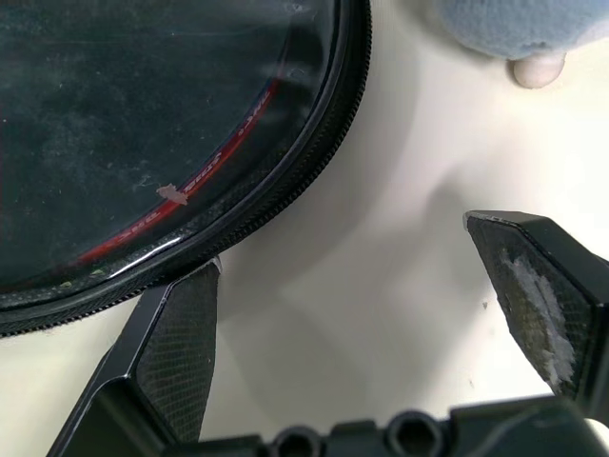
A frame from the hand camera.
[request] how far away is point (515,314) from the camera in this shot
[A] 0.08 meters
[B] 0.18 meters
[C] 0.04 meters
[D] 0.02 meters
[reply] [A]
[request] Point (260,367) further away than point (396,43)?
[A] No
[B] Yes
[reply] [A]
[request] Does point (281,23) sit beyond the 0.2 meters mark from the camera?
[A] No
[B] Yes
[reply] [A]
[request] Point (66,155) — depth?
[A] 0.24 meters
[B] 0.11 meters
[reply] [B]
